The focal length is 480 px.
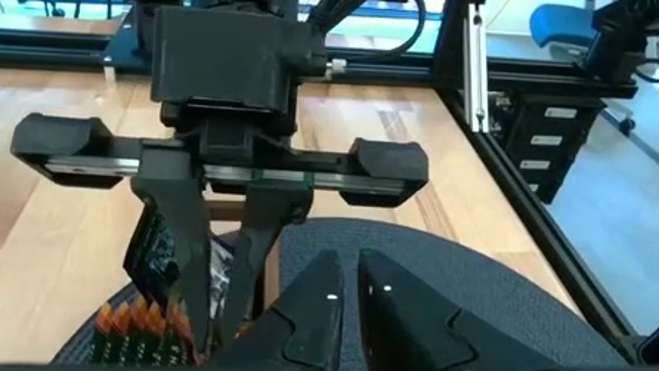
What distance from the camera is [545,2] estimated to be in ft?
8.399

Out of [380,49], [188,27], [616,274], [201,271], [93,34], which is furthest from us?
[616,274]

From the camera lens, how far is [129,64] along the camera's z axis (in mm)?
544

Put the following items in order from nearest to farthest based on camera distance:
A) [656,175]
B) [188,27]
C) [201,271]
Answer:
[188,27] < [201,271] < [656,175]

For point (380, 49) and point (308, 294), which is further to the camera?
point (380, 49)

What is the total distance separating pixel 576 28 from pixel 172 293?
238.2 centimetres

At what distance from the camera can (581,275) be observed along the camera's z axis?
1.274 ft

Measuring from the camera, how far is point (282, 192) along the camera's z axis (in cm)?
21.2

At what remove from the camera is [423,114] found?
57.8 cm

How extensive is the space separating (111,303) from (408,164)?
219 mm

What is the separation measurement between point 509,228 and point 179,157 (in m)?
0.318

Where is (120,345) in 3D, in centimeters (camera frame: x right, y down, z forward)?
(-11.6, 8.9, 25.9)

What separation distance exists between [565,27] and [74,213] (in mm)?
2322

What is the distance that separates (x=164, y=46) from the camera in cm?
16.5

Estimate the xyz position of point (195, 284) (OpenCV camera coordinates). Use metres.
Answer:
(-0.058, 0.043, 0.206)

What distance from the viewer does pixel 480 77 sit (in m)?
0.566

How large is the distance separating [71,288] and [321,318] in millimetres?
305

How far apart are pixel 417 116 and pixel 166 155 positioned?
410mm

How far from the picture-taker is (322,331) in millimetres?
67

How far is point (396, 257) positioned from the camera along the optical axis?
377 millimetres

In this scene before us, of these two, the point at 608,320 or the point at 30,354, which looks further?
the point at 608,320

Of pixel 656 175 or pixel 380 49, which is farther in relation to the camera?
pixel 656 175

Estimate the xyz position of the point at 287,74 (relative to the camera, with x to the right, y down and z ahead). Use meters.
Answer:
(-0.016, -0.041, 0.175)
